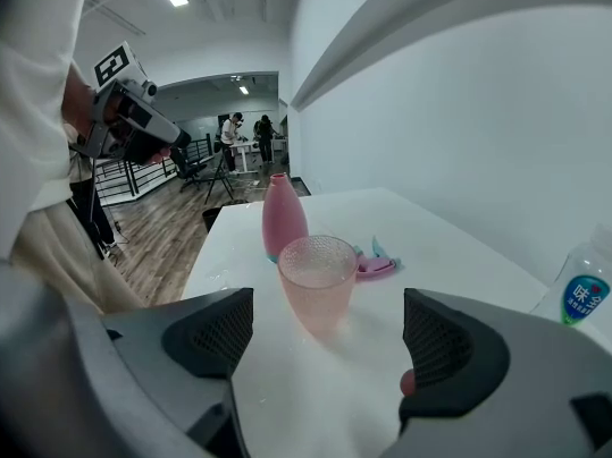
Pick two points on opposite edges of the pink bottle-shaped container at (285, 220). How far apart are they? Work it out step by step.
True span ≈ 6.8 cm
Edges: (262, 220), (303, 212)
Span in the image = √((303 - 262)² + (220 - 212)²) = 42 px
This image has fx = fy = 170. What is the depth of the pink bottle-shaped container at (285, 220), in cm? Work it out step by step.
Depth = focal length · true span / span in the image = 170 · 6.8 / 42 = 27.5 cm
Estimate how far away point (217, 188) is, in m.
3.112
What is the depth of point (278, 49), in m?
2.468
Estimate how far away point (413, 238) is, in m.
0.354
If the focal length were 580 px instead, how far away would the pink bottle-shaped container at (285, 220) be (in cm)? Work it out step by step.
Depth = focal length · true span / span in the image = 580 · 6.8 / 42 = 93.9 cm
